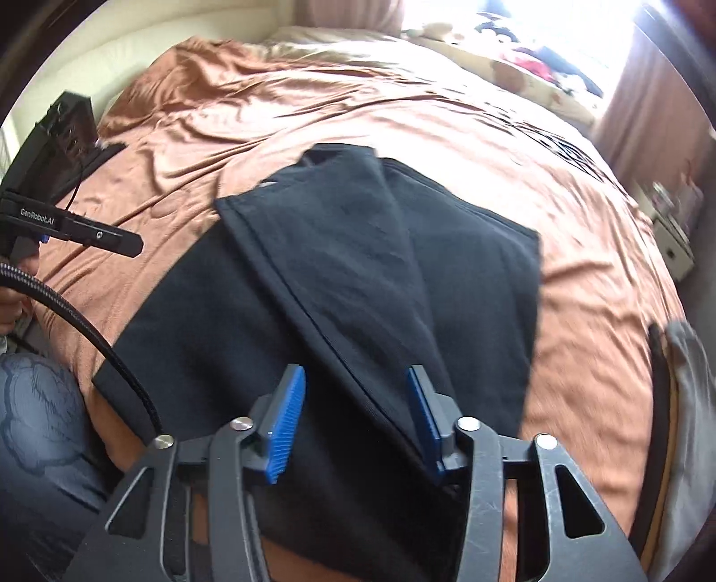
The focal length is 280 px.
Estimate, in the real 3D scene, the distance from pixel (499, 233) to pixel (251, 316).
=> 25.1 centimetres.
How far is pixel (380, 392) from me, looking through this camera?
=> 15.2 centimetres.
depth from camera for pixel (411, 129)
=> 44.0 centimetres.
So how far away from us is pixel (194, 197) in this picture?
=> 30.0 centimetres.
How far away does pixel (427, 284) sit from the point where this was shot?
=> 22.6 centimetres.
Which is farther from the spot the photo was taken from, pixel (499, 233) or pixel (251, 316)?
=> Pixel (499, 233).
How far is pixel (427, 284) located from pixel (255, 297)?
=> 13.2 centimetres.
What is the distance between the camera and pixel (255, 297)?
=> 18.2 centimetres.
